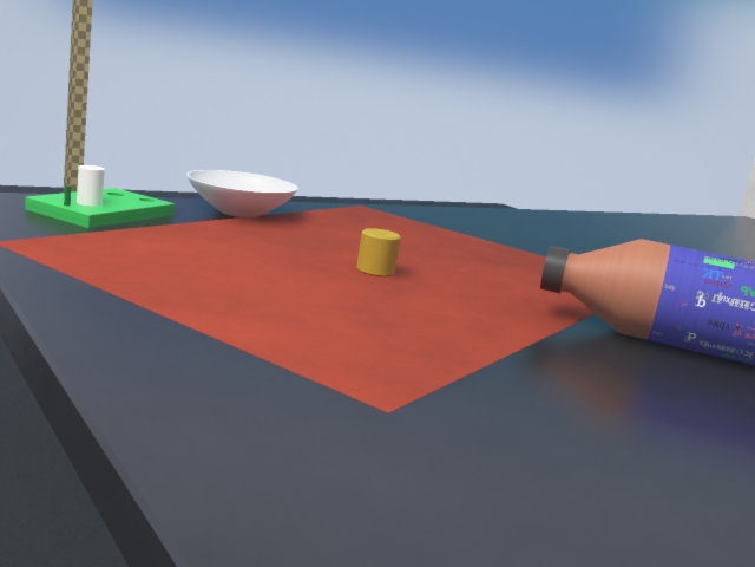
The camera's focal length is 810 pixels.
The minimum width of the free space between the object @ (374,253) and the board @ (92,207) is 18 centimeters.
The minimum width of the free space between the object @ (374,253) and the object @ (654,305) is 11 centimeters.
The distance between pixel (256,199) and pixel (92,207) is 13 centimeters.
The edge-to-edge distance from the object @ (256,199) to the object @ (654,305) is 24 centimeters.
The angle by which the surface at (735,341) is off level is 64°.
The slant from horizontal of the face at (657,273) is 57°.
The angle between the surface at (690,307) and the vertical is 3°.
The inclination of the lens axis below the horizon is 15°.
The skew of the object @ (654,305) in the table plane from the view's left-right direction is 19°.
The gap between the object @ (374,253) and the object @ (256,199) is 12 centimeters.
